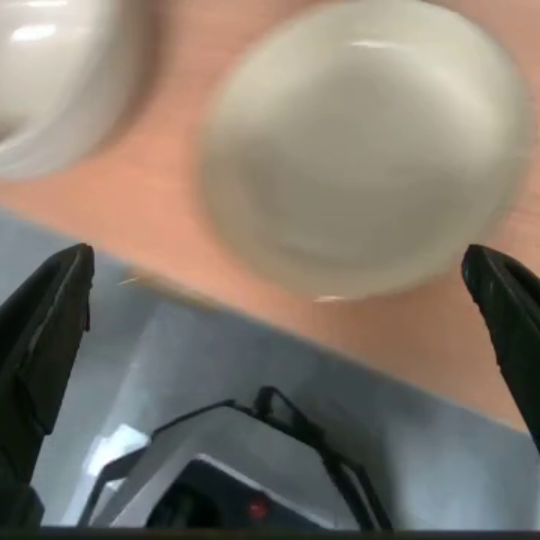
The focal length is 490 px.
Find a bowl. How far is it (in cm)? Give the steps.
Pixel: (332, 218)
Edges: (201, 149), (530, 149)
Apparent size = 530 - 201 = 329 px
Physical size ~ 13.7 cm
Distance from the camera = focal length * physical size / apparent size = 490 * 13.7 / 329 = 20.4 cm
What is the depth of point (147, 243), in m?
0.271
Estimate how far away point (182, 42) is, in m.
0.281
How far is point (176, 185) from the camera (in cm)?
27.1
